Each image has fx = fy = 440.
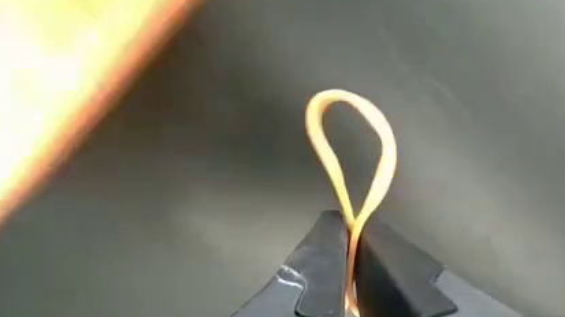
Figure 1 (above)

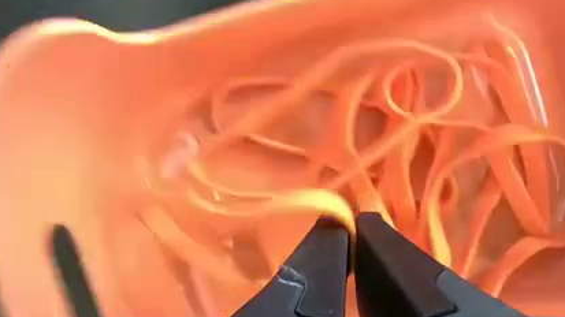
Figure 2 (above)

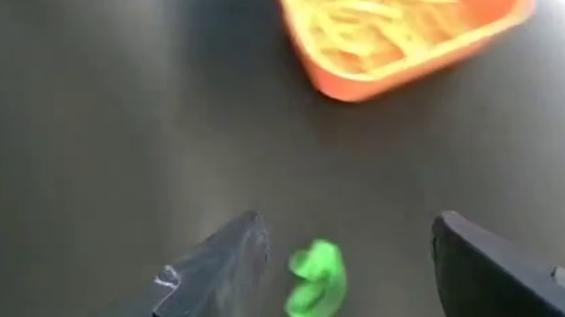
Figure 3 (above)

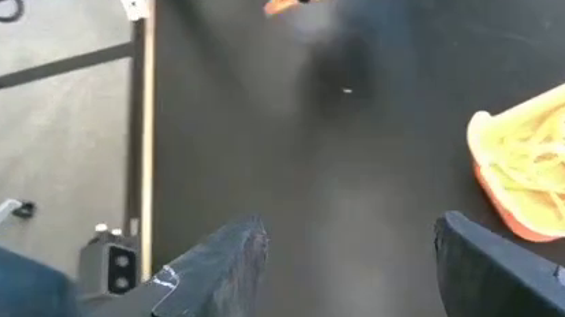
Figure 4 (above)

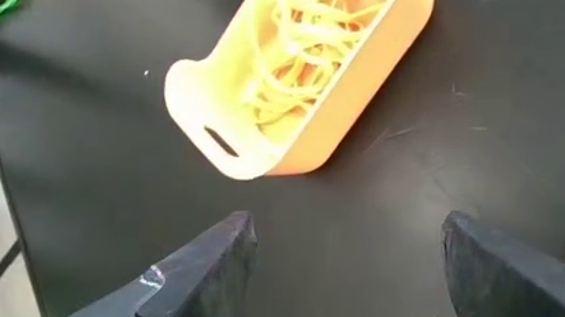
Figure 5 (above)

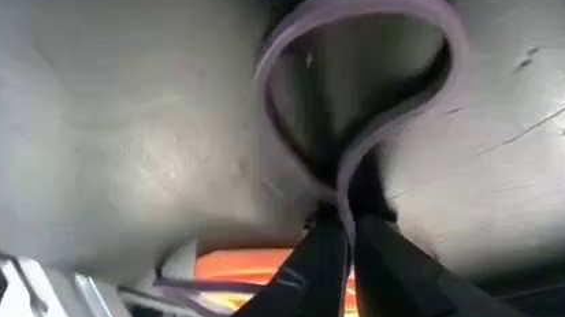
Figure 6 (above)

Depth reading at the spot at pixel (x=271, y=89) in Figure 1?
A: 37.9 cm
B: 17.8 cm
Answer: B
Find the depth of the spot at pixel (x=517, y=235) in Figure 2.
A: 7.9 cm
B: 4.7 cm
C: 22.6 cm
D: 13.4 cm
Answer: D
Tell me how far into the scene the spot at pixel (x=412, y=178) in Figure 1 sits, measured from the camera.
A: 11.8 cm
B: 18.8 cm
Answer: B
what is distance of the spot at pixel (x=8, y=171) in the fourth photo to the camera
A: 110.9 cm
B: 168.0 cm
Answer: B
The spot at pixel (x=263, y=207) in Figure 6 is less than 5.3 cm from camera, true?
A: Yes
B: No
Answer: B
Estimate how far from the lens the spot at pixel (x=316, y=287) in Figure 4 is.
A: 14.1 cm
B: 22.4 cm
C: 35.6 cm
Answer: C
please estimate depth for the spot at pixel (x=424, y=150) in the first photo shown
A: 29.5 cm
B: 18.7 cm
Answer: B
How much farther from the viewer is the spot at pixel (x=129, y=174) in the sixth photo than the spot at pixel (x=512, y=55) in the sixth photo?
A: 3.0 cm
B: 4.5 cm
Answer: A
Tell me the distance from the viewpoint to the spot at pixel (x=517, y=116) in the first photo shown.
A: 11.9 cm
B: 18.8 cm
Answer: B
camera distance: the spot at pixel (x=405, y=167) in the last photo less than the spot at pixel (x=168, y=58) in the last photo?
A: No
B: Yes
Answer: A
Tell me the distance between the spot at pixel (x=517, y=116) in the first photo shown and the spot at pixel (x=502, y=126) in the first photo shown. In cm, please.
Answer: 0.8 cm
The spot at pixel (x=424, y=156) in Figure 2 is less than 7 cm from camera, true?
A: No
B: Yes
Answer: A
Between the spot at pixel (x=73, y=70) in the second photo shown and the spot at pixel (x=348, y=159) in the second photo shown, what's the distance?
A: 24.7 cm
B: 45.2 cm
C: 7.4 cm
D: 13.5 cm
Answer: C
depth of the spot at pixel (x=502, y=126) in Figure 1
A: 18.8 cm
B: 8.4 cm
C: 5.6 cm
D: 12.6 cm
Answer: A
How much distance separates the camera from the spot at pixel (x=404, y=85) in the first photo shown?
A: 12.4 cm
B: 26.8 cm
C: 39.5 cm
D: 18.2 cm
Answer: D
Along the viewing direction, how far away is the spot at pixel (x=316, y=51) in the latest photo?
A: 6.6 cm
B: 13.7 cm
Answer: A
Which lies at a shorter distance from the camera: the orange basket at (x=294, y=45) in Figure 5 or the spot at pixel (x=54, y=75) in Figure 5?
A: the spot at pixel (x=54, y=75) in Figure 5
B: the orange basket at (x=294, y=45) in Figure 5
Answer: B
